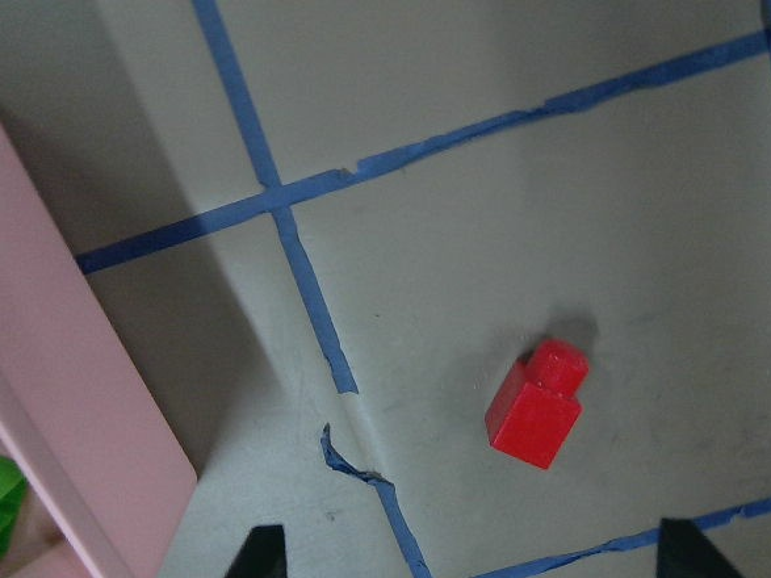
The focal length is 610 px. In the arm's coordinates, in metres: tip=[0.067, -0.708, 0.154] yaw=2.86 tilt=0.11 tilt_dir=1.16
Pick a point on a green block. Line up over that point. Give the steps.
Green block: pixel (13, 482)
Spot straight below the gripper: (451, 362)
Offset right in the image ≈ -0.225 m
Offset up in the image ≈ -0.056 m
Image right, in the arm's axes = (cos(yaw), sin(yaw)) = (cos(2.86), sin(2.86)) = (-0.961, 0.278)
Image up, in the arm's axes = (-sin(yaw), cos(yaw)) = (-0.278, -0.961)
Move = offset right · image right + offset up · image up = -0.225 · (-0.961, 0.278) + (-0.056) · (-0.278, -0.961) = (0.232, -0.009) m
New position = tip + move = (0.067, -0.708) + (0.232, -0.009) = (0.299, -0.717) m
Distance to move = √(0.232² + (-0.009)²) = 0.232 m
Lined up before the move (within 0.02 m)? 0.232 ≥ 0.02, so no
